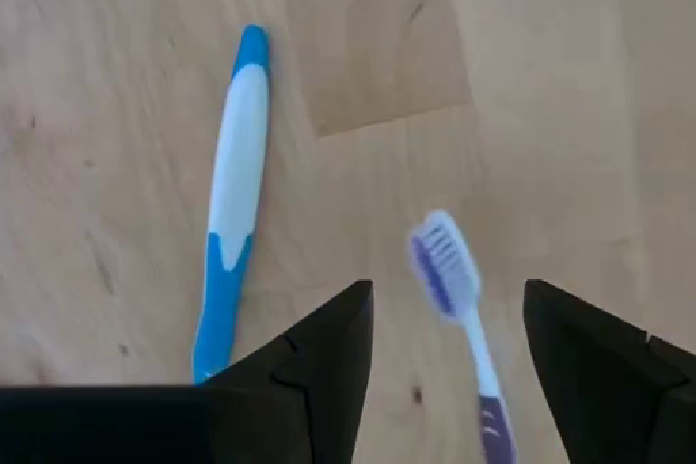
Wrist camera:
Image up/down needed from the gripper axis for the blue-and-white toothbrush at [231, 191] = up
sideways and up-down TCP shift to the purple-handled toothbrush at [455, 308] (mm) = 5 right, then 22 down
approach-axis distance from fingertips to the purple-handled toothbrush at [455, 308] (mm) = 30
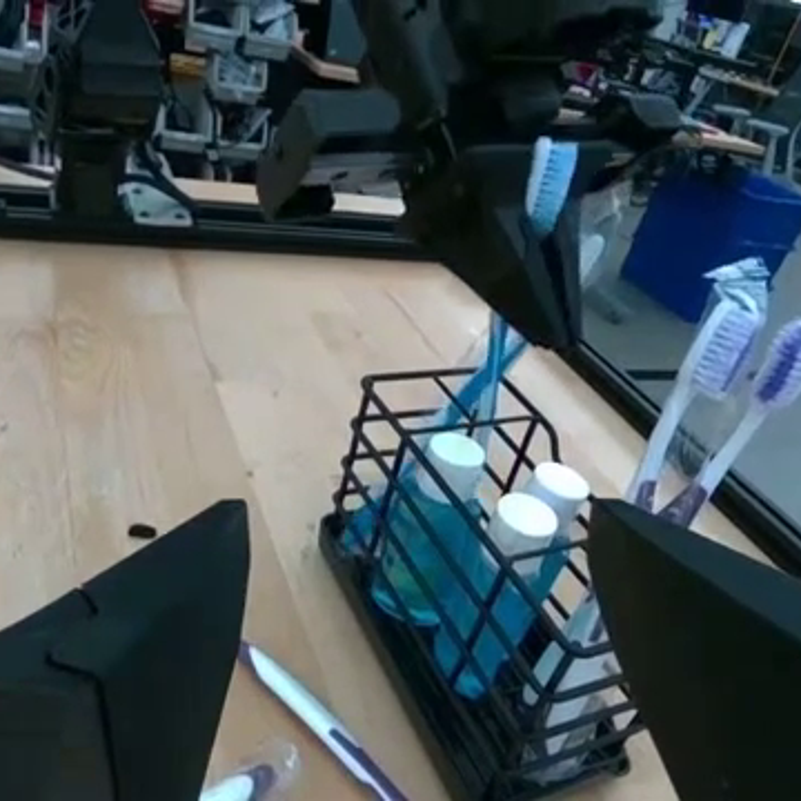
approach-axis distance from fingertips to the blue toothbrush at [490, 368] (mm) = 213
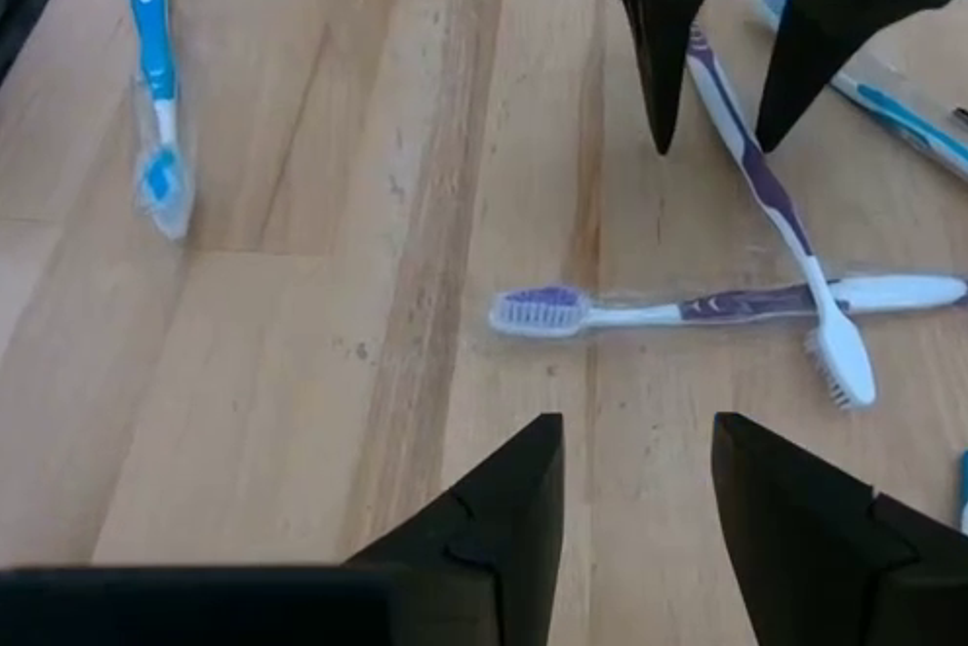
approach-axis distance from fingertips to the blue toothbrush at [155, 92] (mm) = 158
